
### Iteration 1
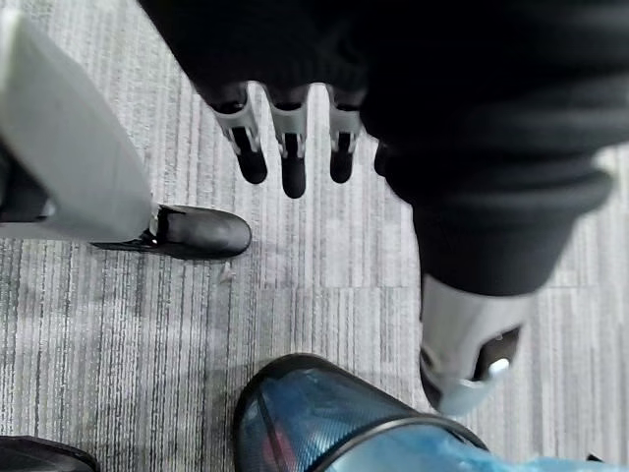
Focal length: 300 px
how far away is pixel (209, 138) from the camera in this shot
About 43.0 cm

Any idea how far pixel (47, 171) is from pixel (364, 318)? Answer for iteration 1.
About 45.4 cm

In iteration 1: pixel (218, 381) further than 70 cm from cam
Nope


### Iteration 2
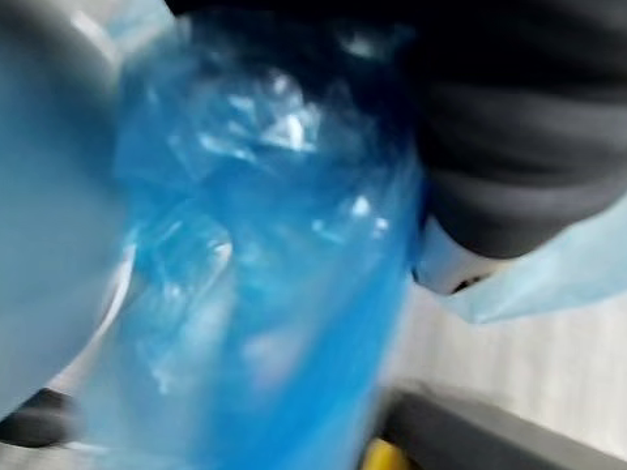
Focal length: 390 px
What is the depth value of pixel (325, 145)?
About 7.3 cm

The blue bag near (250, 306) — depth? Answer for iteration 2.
About 7.5 cm

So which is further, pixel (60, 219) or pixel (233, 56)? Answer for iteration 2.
Pixel (60, 219)

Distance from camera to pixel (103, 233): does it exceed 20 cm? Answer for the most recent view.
Nope

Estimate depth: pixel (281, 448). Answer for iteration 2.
About 8.6 cm

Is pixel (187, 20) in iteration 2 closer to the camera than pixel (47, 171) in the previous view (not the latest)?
Yep

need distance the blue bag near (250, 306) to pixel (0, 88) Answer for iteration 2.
About 9.1 cm

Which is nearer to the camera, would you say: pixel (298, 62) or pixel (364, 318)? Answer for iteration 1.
Pixel (298, 62)

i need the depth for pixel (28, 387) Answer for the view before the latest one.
About 35.3 cm

